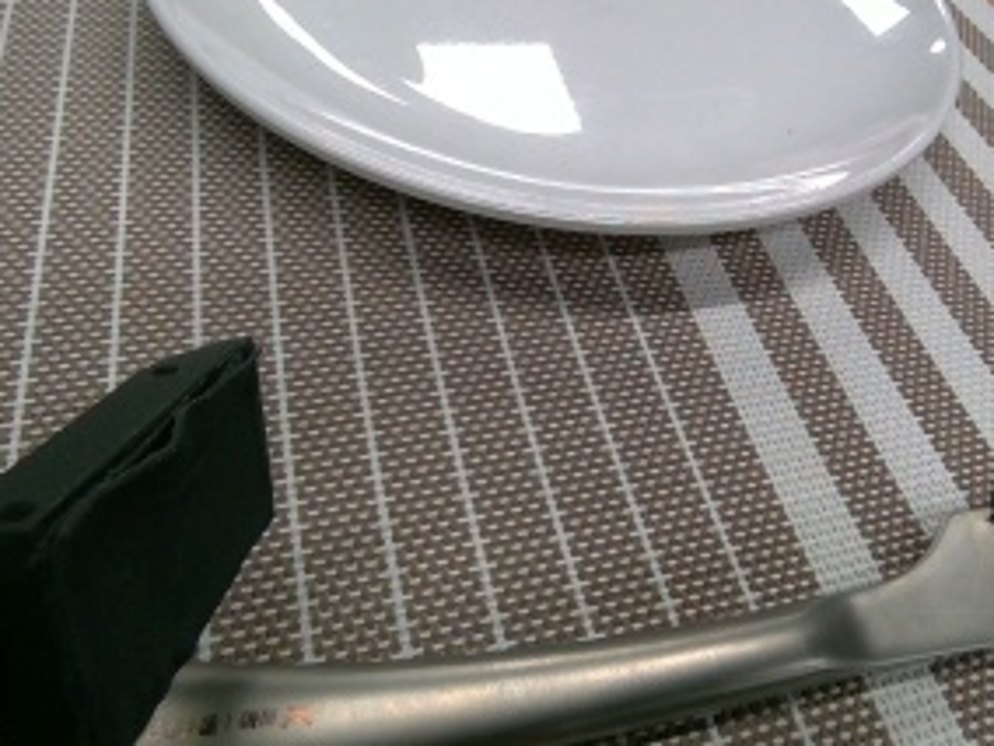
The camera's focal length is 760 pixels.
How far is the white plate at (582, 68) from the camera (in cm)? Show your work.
Actual size ≈ 16.8 cm
Opposite edges: (197, 70), (957, 70)
Apparent size = 957 - 197 = 760 px
Distance from the camera = focal length × actual size / apparent size = 760 × 16.8 / 760 = 16.8 cm
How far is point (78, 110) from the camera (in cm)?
15.5
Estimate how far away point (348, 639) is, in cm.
10.4
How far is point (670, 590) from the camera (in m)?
0.115
